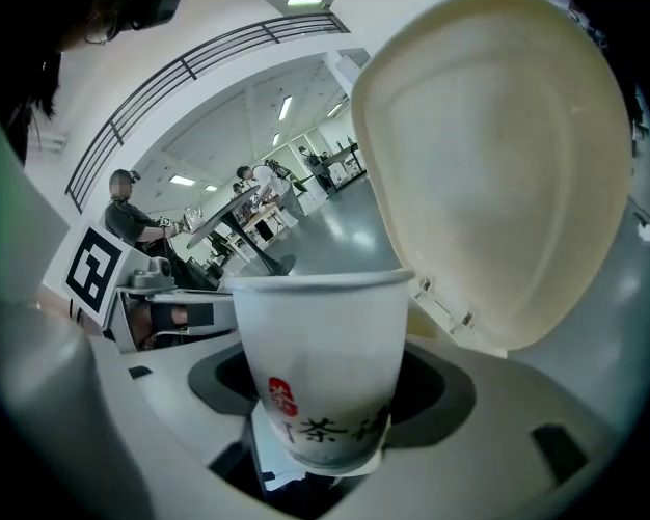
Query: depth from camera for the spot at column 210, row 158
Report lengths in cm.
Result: The spot at column 210, row 158 sits about 327.5 cm away.
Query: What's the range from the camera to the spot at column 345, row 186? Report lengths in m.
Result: Looks like 2.565 m.
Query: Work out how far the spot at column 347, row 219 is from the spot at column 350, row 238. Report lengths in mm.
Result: Best guess: 374 mm.
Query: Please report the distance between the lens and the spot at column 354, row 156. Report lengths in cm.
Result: The camera is 269.8 cm from the spot at column 354, row 156.
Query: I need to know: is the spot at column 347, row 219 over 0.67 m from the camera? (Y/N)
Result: Y
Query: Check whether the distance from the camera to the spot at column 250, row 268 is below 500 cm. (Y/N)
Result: Y
